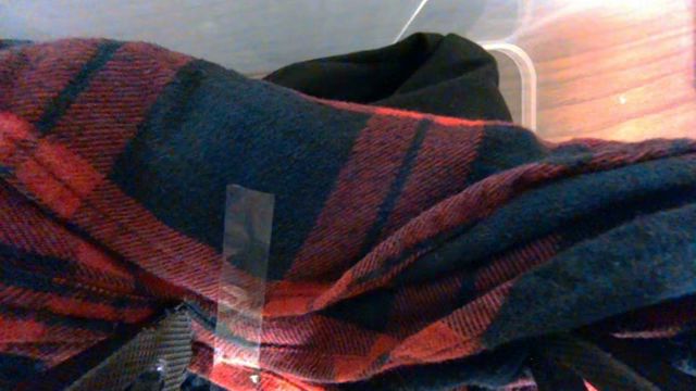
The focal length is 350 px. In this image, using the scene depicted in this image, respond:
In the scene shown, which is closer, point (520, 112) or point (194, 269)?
point (194, 269)

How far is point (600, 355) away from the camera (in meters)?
0.067

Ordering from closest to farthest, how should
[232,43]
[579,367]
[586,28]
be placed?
[579,367], [232,43], [586,28]

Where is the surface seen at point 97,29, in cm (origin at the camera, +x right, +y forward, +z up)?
(-10.1, 13.9, 6.6)

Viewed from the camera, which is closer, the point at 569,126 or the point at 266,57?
the point at 266,57

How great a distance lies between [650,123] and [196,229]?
235 mm

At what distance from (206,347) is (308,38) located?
0.125 m

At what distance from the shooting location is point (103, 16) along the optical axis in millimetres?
139

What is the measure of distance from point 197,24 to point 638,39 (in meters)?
0.216

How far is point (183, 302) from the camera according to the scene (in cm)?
8.8

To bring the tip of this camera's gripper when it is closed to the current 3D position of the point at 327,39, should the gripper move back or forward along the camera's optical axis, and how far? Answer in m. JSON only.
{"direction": "forward", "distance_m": 0.058}

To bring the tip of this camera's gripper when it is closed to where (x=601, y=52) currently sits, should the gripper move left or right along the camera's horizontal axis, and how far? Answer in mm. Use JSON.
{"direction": "right", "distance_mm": 130}

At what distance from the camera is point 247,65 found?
5.89 inches

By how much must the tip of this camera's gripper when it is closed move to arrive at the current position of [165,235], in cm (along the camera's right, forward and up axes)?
(-4.1, -1.5, 2.5)

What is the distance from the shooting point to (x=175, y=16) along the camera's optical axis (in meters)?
0.143

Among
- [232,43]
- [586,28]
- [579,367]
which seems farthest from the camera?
[586,28]

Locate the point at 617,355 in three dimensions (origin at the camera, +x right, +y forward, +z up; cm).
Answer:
(4.9, 6.5, -3.0)

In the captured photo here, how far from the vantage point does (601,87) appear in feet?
0.604

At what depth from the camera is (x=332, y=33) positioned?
153 mm

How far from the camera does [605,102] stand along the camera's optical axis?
0.186 meters

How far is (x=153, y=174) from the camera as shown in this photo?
8.0 centimetres

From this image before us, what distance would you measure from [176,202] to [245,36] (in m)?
0.096

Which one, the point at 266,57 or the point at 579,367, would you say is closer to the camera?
the point at 579,367

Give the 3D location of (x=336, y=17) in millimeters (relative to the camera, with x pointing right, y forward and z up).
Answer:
(-6, 152, 77)

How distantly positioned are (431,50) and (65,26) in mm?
142

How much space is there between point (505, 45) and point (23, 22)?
8.05 inches

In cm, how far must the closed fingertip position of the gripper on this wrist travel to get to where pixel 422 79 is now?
8.9
